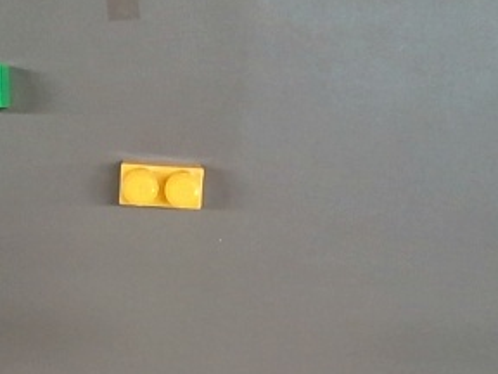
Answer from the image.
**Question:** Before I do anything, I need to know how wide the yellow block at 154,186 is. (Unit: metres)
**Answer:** It measures about 0.033 metres.

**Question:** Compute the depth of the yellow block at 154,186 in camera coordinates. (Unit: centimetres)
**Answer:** Looks like 50.5 centimetres.

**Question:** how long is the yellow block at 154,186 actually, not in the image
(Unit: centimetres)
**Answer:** 6.1 centimetres or so.

